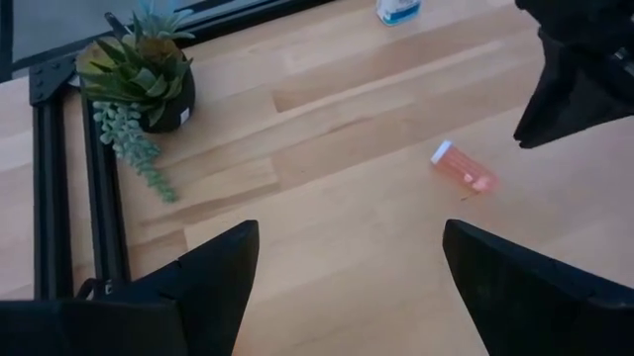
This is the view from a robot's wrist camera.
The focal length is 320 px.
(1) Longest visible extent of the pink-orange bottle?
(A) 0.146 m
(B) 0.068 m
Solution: (B) 0.068 m
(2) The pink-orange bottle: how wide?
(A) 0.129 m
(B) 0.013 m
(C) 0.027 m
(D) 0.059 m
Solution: (C) 0.027 m
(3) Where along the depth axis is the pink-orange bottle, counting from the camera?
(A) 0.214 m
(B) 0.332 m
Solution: (B) 0.332 m
